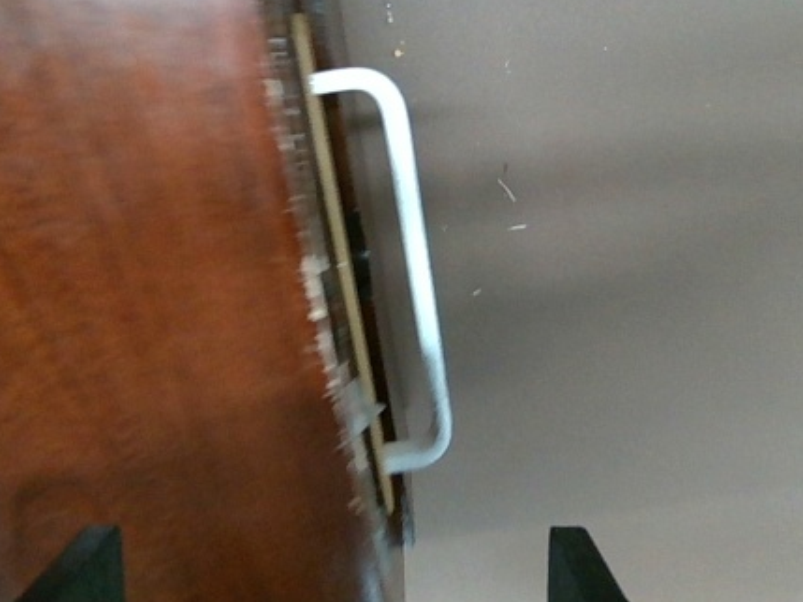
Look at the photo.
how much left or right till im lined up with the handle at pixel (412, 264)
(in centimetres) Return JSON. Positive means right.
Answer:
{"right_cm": 2.2}
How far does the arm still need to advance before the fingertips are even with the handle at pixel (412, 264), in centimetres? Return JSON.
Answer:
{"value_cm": 13.1}
